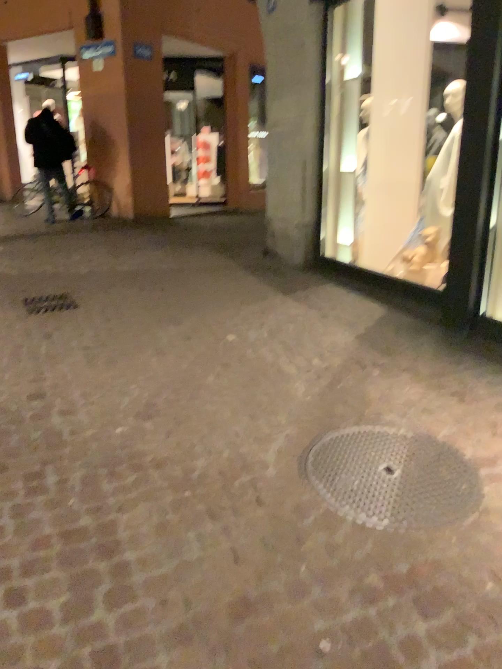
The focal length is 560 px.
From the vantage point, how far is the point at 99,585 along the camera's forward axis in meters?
1.74

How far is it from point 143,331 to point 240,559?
7.47ft

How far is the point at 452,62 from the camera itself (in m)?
3.41

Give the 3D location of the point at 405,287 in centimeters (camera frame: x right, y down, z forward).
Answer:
(118, -30, 423)

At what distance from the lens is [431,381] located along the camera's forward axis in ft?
10.4

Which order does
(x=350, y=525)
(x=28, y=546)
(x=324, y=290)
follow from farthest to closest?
1. (x=324, y=290)
2. (x=350, y=525)
3. (x=28, y=546)

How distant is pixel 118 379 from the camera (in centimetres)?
316

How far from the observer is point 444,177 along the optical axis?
11.7 ft

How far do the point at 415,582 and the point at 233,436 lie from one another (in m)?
1.07

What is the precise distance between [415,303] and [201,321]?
5.25 ft

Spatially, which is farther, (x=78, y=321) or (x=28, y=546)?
(x=78, y=321)

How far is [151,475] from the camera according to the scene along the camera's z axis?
230cm

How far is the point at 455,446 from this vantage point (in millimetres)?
2531

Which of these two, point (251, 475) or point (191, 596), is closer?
point (191, 596)

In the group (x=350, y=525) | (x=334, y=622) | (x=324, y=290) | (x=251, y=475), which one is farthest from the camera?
(x=324, y=290)

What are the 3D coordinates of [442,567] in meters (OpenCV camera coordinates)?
(0.63, 0.79, 1.84)

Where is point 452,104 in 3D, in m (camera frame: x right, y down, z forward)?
(1.25, -1.38, 3.44)

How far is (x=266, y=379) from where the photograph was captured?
126 inches

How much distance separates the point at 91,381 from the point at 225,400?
0.78 metres

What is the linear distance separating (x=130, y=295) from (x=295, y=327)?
154 centimetres

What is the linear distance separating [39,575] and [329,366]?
2051 millimetres

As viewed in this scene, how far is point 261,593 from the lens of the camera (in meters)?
1.73
